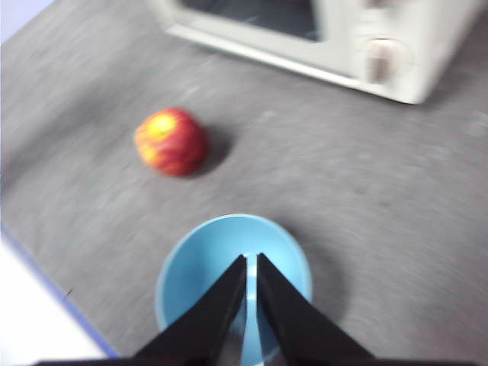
Seen from the wrist camera, the bowl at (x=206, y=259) is offset from the fingertips by 4.1 cm to the left.
The lateral shift required before the jaws line up with the apple is 8.3 cm to the left.
To be level with the bowl, the gripper must still advance 16.3 cm.
